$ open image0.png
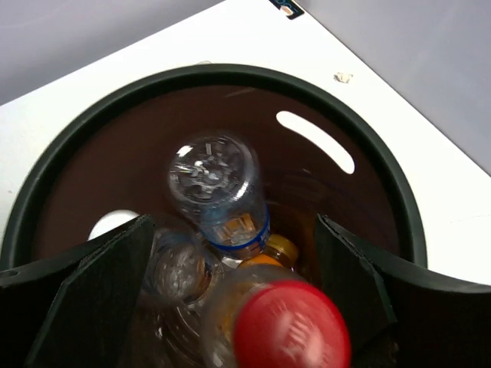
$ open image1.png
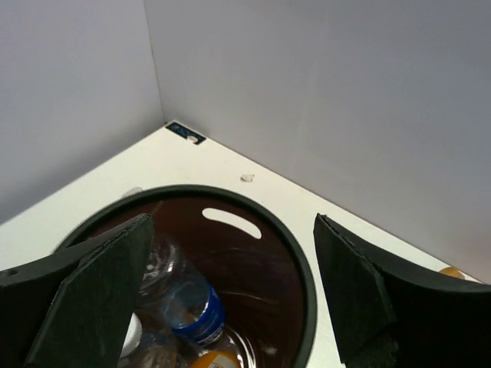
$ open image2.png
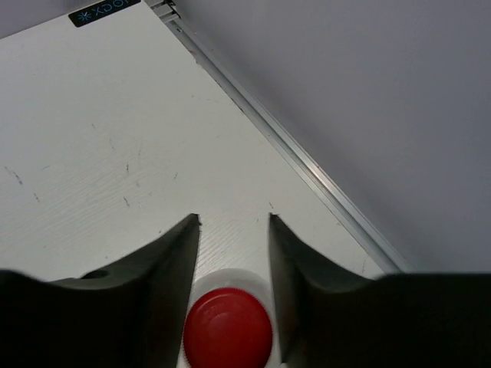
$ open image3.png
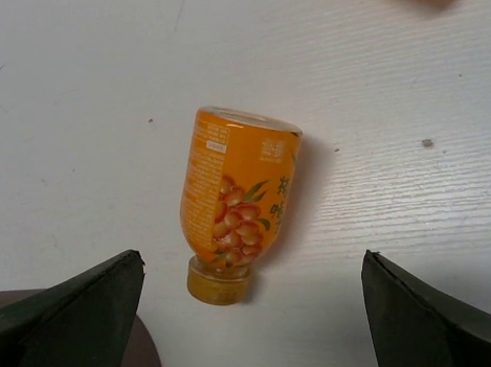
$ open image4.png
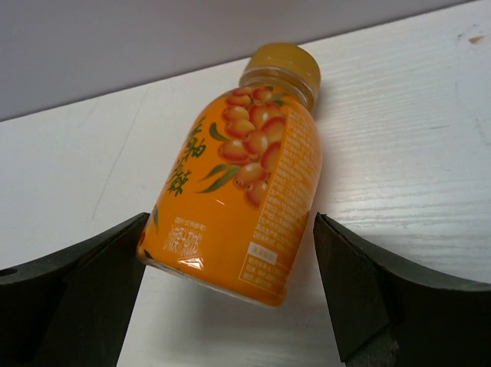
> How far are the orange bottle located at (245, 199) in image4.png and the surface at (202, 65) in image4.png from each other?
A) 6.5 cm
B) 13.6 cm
B)
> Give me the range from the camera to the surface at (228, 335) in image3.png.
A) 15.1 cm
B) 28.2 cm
B)
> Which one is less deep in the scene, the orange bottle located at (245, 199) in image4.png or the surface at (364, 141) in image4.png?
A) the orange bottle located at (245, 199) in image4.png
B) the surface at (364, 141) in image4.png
A)
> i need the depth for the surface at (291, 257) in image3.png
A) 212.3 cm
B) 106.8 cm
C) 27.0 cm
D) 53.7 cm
C)
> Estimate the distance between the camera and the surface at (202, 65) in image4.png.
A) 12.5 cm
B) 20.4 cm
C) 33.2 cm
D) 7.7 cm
B)
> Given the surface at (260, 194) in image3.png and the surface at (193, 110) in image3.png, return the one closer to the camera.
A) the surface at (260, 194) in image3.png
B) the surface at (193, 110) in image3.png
A)
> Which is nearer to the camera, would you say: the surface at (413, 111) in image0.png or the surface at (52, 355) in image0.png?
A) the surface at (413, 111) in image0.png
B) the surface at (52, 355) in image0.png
B)
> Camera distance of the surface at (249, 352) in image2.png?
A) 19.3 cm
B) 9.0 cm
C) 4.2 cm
B)
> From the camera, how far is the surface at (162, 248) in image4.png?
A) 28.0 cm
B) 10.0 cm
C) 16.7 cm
B)
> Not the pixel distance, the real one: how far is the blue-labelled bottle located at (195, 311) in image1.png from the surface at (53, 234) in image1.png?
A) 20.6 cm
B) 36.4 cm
B)
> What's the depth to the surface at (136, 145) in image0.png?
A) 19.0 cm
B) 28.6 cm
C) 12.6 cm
A)
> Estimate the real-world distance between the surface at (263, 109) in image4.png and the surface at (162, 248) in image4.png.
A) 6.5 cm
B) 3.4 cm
A)
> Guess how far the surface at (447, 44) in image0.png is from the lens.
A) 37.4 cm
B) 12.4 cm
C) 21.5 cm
A)
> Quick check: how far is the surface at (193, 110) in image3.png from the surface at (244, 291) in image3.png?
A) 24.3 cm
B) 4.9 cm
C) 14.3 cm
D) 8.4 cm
C)
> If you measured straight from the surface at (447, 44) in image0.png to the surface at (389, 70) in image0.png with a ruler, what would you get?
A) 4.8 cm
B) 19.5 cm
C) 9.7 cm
C)
